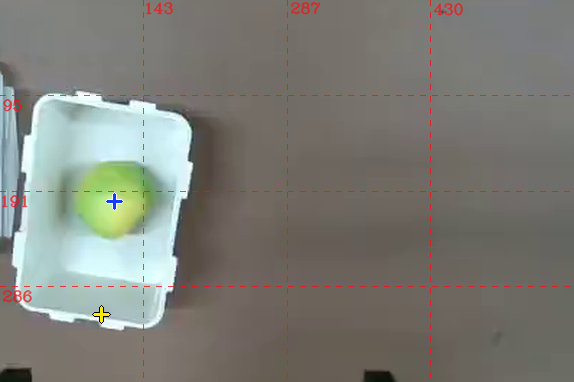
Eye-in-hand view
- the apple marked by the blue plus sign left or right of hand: Left.
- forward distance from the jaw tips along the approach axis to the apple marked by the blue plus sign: 421mm.
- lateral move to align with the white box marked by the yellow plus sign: Left by 130mm.
